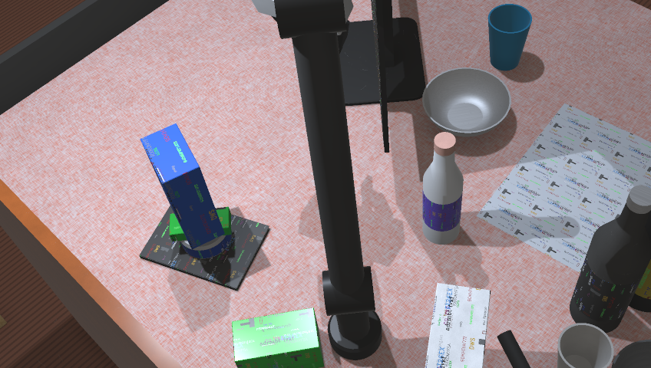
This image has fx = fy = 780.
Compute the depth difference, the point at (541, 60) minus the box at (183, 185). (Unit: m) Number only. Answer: 0.37
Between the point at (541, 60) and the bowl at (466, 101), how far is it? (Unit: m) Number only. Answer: 0.18
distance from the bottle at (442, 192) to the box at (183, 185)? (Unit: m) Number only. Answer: 0.37
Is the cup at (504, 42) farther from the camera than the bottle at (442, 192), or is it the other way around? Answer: cup
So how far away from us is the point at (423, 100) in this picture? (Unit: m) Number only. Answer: 1.37
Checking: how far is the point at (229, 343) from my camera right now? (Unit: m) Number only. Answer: 1.19
